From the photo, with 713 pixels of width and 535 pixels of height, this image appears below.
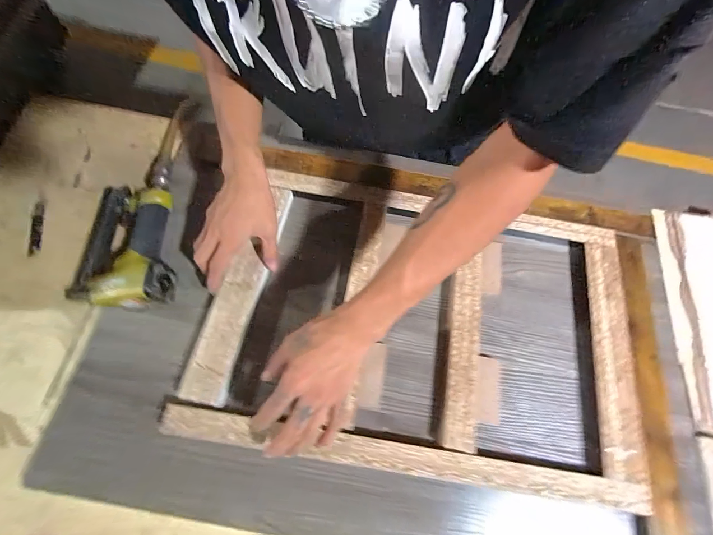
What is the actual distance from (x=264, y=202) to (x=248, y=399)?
0.250 metres

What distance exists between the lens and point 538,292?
1.646 ft

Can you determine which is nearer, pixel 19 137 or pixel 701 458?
pixel 701 458

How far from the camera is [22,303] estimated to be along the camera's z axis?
1.632ft

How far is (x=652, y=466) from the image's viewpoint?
1.331 feet

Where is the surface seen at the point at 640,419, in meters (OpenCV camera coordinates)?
(0.362, 0.194, 0.424)

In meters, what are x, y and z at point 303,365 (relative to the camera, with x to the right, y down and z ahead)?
(-0.053, 0.098, 0.330)

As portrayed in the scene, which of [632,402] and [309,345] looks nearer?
[309,345]

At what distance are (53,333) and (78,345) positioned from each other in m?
0.041

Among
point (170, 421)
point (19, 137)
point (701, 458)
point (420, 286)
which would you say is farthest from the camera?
point (19, 137)

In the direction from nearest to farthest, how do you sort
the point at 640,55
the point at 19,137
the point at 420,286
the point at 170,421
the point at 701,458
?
1. the point at 640,55
2. the point at 420,286
3. the point at 170,421
4. the point at 701,458
5. the point at 19,137

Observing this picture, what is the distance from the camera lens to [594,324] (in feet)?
1.532

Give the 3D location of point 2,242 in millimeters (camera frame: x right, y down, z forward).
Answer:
(-535, -38, 502)

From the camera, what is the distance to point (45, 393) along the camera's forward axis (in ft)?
1.380

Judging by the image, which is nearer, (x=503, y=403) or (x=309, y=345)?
(x=309, y=345)

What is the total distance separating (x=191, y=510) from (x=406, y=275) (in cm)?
34.9

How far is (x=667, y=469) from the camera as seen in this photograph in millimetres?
404

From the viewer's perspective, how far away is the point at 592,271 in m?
0.498

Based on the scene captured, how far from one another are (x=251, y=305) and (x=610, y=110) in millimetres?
422

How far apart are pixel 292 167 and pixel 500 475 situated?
51.2 centimetres

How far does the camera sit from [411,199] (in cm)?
52.6

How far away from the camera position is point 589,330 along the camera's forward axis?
0.468m

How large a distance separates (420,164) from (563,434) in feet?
1.427
